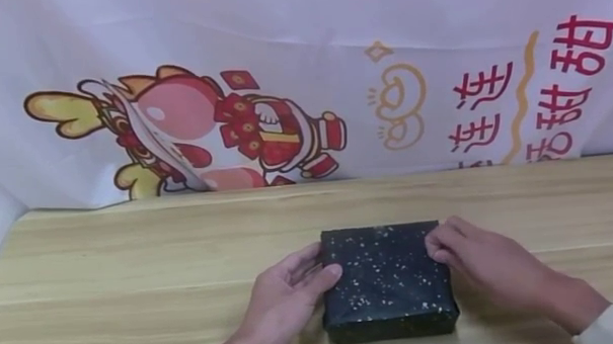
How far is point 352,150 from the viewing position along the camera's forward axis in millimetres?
630

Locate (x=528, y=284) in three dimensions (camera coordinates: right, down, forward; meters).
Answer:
(0.191, 0.108, 0.390)

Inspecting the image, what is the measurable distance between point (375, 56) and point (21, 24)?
0.319 meters

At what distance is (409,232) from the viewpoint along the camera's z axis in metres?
0.504

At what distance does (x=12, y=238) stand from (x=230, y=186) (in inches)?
10.73

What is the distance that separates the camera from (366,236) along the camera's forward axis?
0.513 m

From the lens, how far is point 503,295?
0.395 meters

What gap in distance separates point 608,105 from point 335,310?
16.61 inches

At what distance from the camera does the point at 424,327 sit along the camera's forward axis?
44.8 centimetres

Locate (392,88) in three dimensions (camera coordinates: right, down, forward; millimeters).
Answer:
(93, -100, 533)

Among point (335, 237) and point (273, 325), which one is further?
point (335, 237)

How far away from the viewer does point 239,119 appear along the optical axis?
62.1 cm

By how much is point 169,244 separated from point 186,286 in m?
0.077

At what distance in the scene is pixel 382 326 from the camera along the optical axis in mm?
443

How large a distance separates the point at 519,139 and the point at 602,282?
0.747 feet

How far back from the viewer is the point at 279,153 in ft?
2.185

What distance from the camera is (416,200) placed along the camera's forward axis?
61.0 cm

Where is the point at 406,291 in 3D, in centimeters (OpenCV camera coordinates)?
(9.5, 12.8, 45.2)

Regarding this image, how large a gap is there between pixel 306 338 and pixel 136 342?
183 millimetres
